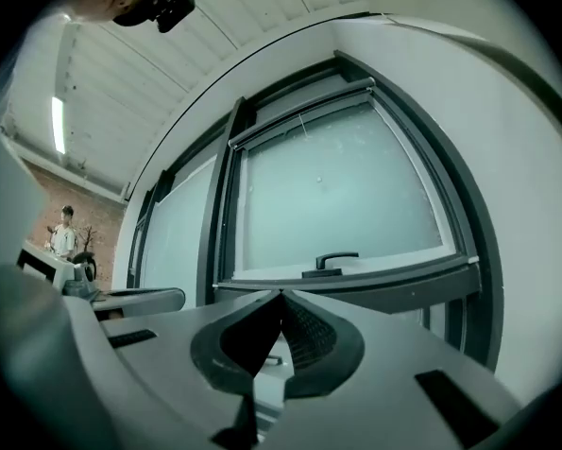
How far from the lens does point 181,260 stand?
0.835 meters

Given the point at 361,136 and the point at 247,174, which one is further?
the point at 247,174

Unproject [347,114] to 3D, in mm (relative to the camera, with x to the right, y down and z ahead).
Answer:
(311, -513, 530)

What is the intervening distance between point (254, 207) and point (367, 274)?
0.505 meters

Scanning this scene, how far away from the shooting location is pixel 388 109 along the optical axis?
374 mm

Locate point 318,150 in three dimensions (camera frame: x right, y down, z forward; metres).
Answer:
(0.160, -0.314, 0.551)

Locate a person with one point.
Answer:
(63,230)

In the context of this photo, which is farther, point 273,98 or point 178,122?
point 178,122

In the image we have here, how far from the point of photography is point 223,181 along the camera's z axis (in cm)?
67.0

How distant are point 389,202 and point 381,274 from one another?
0.726ft

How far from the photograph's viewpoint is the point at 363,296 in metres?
0.289

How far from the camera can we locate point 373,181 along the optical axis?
16.12 inches

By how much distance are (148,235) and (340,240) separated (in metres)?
2.134

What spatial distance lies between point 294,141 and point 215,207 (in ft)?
1.613

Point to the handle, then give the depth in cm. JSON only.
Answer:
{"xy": [323, 262], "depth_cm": 39.1}

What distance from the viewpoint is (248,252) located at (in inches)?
22.69

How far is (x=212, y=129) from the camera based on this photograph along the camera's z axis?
1.261 m

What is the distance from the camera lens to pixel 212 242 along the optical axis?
56.2cm

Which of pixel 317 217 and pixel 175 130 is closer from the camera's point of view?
pixel 317 217
